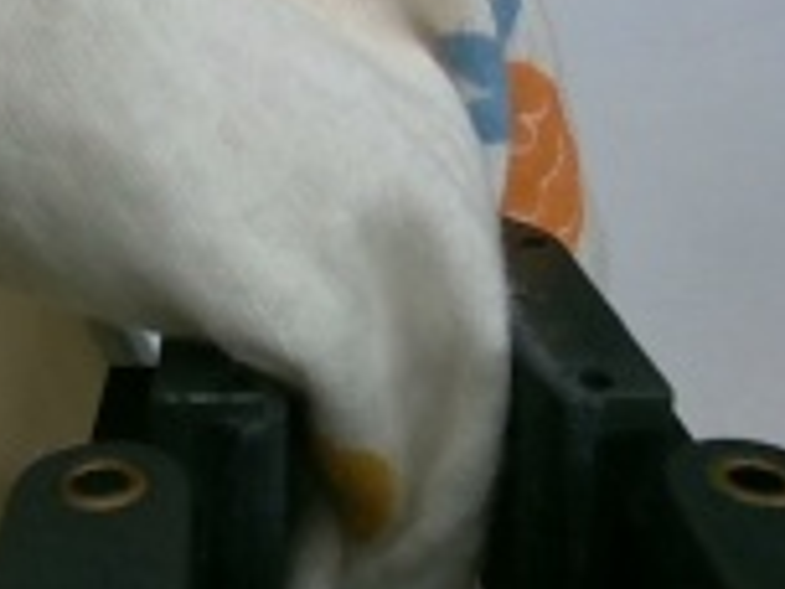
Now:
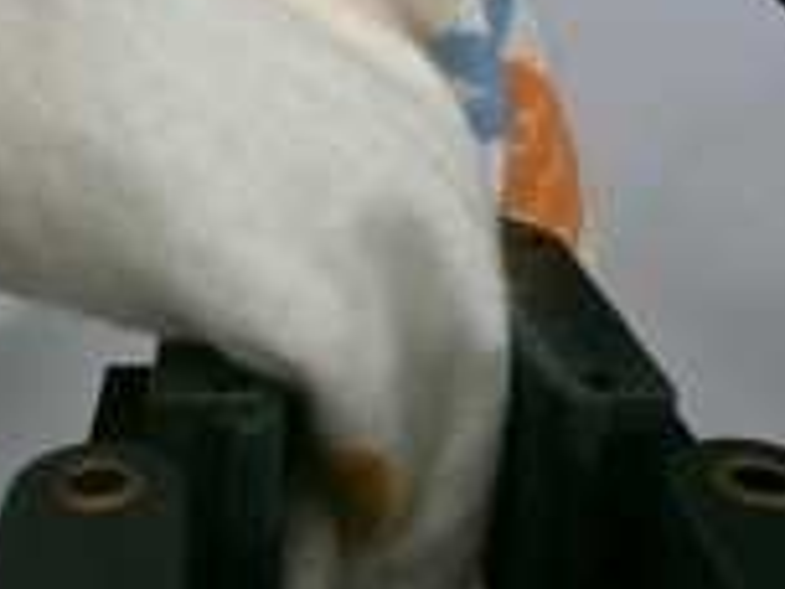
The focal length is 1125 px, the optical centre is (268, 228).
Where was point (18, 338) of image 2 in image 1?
hidden
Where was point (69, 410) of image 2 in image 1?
hidden
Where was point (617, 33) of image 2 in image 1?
out of view
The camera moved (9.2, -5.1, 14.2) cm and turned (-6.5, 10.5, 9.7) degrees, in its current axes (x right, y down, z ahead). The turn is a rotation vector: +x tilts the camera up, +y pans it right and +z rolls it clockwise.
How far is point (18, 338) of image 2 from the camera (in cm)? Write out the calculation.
Match in image 1: hidden, so can't triangulate
Depth ≈ 26.4 cm
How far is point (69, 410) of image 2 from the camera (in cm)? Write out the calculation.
Match in image 1: hidden, so can't triangulate
Depth ≈ 26.0 cm
